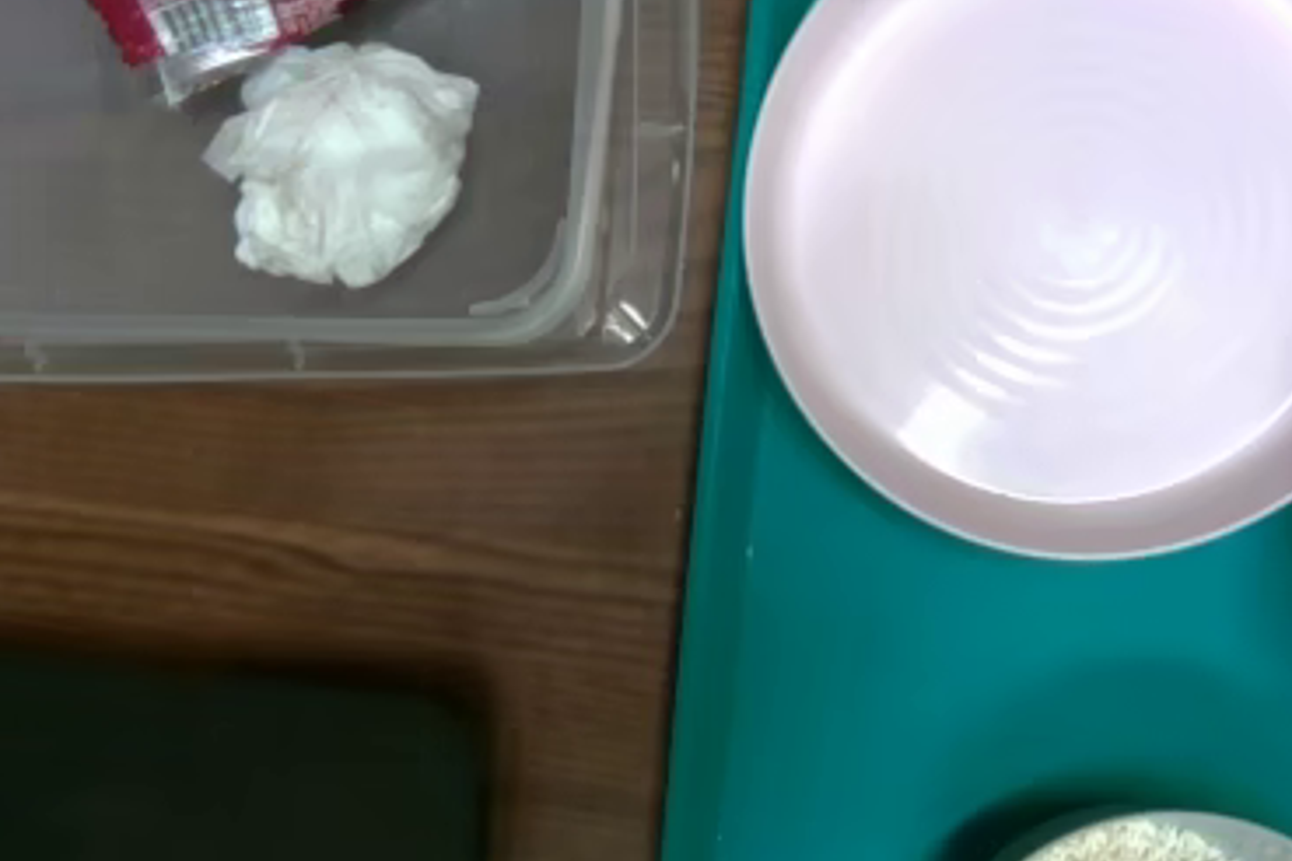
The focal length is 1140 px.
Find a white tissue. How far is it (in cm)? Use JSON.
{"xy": [341, 148], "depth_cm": 30.3}
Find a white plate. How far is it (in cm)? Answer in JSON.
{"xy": [1104, 222], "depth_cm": 31.8}
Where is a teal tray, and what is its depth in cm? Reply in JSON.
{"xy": [940, 691], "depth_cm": 33.7}
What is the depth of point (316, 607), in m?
0.356
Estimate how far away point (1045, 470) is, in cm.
32.5
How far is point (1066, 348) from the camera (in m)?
0.322
